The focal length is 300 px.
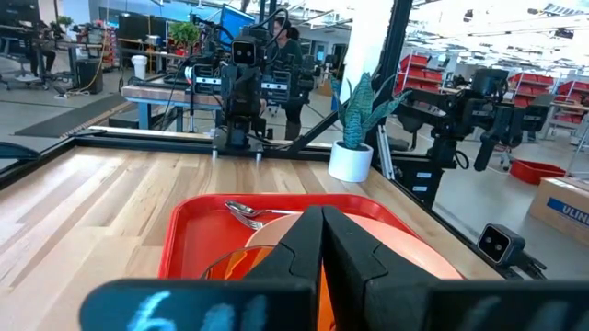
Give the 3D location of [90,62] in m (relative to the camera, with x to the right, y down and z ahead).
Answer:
(-3.252, -1.675, 4.658)

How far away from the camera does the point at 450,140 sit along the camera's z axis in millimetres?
800

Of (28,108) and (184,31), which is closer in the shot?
(184,31)

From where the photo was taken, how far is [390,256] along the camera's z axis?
0.068m

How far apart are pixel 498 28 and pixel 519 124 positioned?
3816mm

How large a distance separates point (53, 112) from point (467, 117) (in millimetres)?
4674

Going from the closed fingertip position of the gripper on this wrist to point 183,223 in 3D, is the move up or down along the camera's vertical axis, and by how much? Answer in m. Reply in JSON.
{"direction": "down", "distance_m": 0.061}

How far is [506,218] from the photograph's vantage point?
2777mm

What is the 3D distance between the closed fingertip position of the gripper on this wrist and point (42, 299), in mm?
330

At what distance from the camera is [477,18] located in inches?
140.91

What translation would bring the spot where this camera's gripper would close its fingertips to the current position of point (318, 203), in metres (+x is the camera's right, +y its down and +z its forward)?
(0.030, 0.044, 0.421)

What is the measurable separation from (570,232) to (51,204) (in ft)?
12.096

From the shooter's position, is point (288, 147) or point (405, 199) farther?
point (288, 147)

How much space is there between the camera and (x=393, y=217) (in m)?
0.500

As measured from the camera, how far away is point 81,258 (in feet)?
1.133

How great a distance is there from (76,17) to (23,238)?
5.549 meters

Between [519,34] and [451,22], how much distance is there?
2.785 ft

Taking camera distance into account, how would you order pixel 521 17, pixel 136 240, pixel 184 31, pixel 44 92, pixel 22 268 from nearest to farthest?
pixel 22 268, pixel 136 240, pixel 184 31, pixel 521 17, pixel 44 92

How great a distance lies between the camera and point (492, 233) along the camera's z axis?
45.5 cm

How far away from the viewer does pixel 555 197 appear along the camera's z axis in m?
2.844

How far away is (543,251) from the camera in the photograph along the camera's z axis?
229.3 cm

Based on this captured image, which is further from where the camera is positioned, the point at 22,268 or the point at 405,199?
the point at 405,199

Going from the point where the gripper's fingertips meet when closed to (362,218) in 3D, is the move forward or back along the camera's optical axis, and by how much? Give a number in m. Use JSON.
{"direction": "forward", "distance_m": 0.347}

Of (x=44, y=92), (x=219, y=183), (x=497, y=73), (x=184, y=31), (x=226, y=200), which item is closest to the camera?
(x=226, y=200)

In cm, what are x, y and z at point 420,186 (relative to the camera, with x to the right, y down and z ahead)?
(33.8, 5.0, 81.5)

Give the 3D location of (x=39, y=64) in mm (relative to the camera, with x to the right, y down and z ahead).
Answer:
(-3869, -1552, 4431)

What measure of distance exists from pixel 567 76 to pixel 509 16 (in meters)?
1.116
